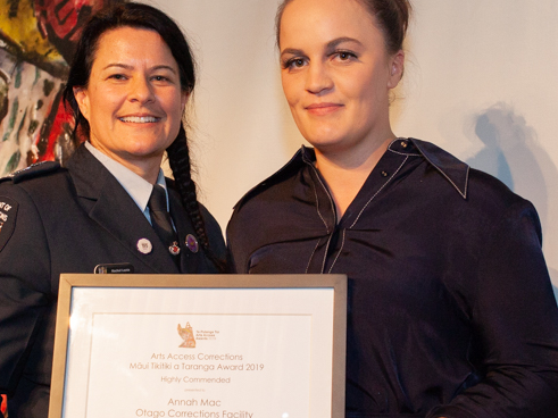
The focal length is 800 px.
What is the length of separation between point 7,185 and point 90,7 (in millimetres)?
1124

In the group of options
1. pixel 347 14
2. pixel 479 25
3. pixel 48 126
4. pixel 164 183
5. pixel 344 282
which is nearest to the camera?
pixel 344 282

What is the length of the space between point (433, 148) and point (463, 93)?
2.15 ft

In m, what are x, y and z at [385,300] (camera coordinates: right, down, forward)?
(0.17, 0.15, 1.31)

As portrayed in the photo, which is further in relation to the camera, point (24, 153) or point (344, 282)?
point (24, 153)

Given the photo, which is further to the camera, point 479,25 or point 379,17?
point 479,25

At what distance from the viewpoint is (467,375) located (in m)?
1.32

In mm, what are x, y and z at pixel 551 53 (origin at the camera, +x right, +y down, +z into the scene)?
(641, -365, 1991)

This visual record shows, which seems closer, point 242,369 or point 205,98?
point 242,369

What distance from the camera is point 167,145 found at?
167 cm

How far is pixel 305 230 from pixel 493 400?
424mm

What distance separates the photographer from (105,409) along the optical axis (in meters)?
1.22

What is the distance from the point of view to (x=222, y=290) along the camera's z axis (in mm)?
1237

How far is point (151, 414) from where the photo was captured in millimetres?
1214

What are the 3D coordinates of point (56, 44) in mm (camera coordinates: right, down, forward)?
(-690, -508, 2467)

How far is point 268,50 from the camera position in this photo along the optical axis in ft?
7.52

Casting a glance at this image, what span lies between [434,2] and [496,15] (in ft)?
0.50

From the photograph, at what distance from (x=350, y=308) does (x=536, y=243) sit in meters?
0.32

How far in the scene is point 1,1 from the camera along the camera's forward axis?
2.56 m

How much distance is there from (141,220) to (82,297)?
266 mm

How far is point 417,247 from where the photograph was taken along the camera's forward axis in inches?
52.2

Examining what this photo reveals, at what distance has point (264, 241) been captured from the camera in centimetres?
148

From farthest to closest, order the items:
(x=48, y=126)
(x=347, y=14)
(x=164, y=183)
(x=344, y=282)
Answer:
(x=48, y=126) → (x=164, y=183) → (x=347, y=14) → (x=344, y=282)
